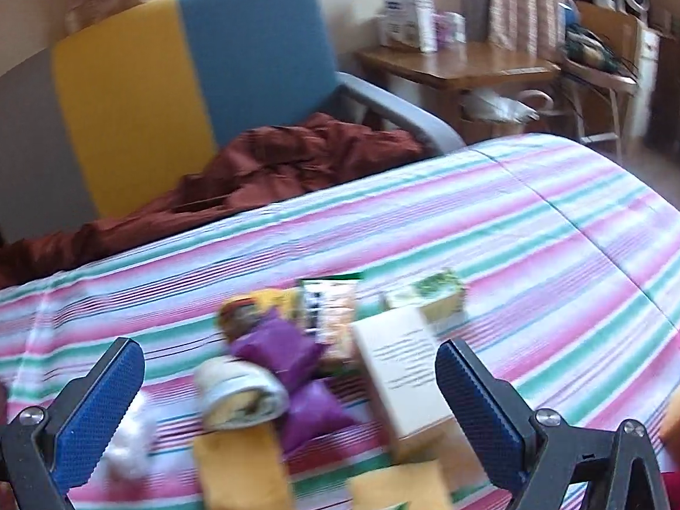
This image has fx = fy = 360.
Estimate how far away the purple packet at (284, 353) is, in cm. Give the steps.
Actual size ≈ 5.4 cm
Endpoints: (251, 330), (311, 373)
Apparent size = √((311 − 251)² + (373 − 330)²) = 74 px
Distance = focal length × actual size ÷ apparent size = 360 × 5.4 ÷ 74 = 26.3 cm
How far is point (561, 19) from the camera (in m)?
0.995
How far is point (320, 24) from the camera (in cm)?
85.9
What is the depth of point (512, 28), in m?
1.079
